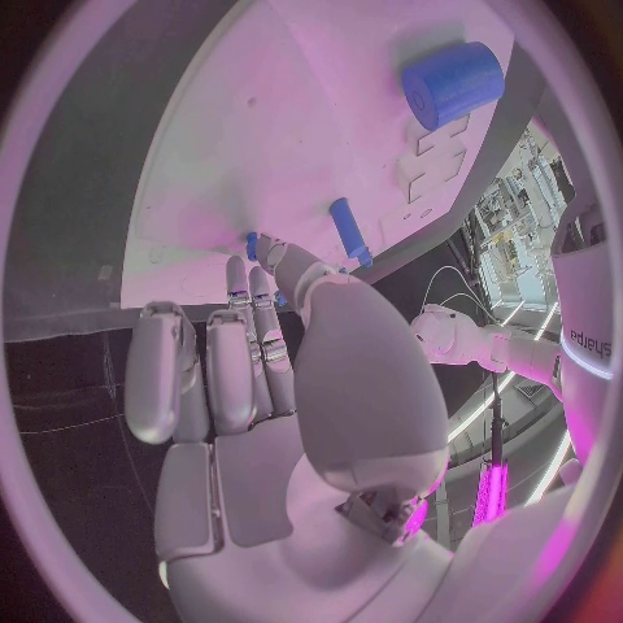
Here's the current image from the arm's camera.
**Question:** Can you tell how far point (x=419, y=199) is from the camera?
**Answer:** 0.188 m.

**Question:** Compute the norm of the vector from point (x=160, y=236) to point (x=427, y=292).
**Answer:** 0.851 m.

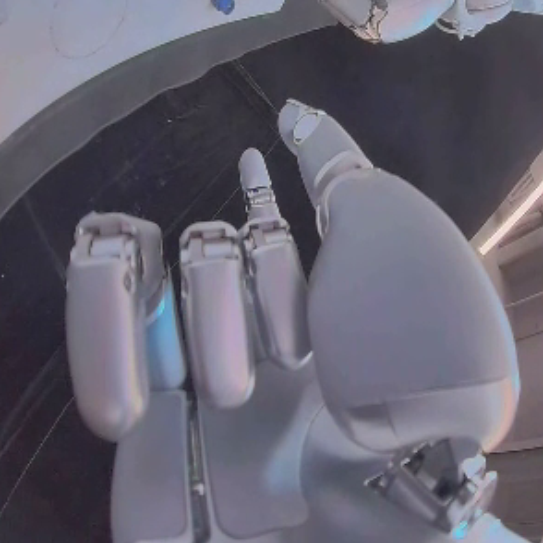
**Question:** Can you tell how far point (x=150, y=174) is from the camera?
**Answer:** 0.717 m.

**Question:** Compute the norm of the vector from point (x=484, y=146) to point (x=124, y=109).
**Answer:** 1.087 m.

